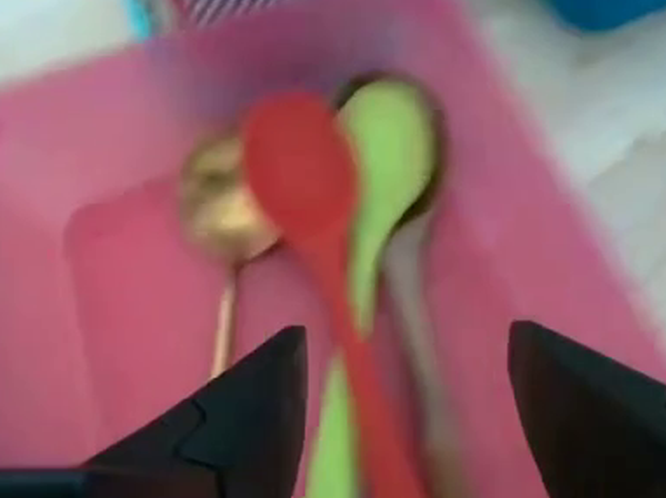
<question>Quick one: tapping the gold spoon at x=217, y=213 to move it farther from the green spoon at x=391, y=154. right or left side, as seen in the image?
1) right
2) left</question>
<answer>1</answer>
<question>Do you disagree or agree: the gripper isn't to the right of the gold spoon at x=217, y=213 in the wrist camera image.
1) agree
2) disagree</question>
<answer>2</answer>
